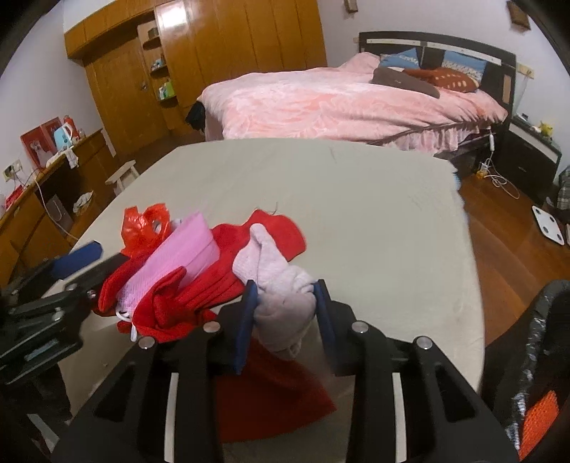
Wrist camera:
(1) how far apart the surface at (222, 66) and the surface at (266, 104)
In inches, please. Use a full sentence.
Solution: The actual distance between the surface at (222, 66) and the surface at (266, 104) is close to 101 inches.
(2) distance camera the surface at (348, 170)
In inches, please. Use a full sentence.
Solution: In camera coordinates, the surface at (348, 170) has a depth of 10 inches.
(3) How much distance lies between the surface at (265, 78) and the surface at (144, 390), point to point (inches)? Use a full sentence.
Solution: Going straight from the surface at (265, 78) to the surface at (144, 390) covers 64 inches.
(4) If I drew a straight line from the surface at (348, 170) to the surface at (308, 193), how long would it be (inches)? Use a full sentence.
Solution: A string stretched from the surface at (348, 170) to the surface at (308, 193) would measure 3 inches.
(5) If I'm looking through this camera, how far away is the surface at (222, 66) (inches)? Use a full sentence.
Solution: The surface at (222, 66) is at a depth of 85 inches.
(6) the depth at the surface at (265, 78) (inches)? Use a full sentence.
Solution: The surface at (265, 78) sits 48 inches from the camera.
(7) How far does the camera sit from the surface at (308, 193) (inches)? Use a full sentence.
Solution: Relative to the camera, the surface at (308, 193) sits at a depth of 9 inches.
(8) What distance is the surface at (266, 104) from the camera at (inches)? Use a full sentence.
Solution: From the lens, the surface at (266, 104) is about 21 inches away.
